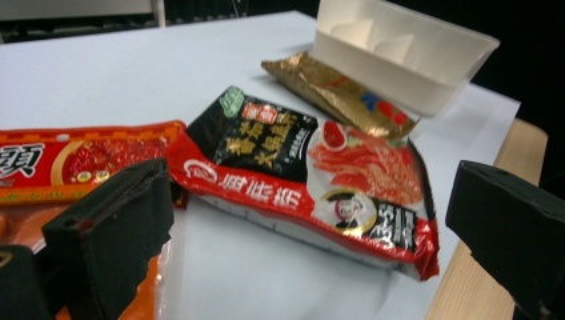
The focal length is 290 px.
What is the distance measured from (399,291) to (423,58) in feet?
1.31

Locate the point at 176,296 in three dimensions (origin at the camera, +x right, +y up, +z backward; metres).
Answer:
(-0.059, -0.076, -0.161)

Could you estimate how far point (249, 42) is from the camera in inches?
19.10

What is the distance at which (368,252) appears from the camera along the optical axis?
0.18 metres

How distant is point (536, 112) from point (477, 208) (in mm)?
684

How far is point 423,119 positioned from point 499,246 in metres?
0.35

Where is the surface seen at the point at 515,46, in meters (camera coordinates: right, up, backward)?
(0.465, 0.229, -0.574)

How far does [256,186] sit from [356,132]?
116mm

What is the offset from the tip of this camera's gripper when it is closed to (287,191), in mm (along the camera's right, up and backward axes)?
(-6, -15, -92)

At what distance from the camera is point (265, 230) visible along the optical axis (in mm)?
207

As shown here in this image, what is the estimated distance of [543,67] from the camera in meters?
0.55

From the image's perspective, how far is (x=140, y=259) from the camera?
0.233 feet

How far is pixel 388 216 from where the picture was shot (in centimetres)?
18.4

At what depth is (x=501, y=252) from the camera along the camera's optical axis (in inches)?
2.84

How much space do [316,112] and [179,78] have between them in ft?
0.56

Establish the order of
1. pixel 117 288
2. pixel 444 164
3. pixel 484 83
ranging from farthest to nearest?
pixel 484 83 > pixel 444 164 > pixel 117 288

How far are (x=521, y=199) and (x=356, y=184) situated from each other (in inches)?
5.47

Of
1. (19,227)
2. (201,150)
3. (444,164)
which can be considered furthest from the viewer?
(444,164)

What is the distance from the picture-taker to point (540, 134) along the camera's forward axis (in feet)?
1.51

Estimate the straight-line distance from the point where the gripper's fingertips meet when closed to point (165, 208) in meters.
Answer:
0.05

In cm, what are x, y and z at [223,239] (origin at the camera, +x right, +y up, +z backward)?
(-4.0, -5.3, -19.5)

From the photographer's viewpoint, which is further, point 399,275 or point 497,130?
point 497,130

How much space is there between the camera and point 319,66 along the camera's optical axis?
38.8 centimetres

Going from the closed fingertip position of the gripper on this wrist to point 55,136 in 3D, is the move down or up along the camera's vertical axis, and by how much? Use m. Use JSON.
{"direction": "up", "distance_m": 0.026}

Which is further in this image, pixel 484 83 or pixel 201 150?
pixel 484 83

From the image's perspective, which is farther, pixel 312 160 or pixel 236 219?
pixel 312 160

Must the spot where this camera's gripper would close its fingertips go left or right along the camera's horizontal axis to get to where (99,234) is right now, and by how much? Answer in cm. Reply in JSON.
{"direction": "left", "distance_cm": 4.6}
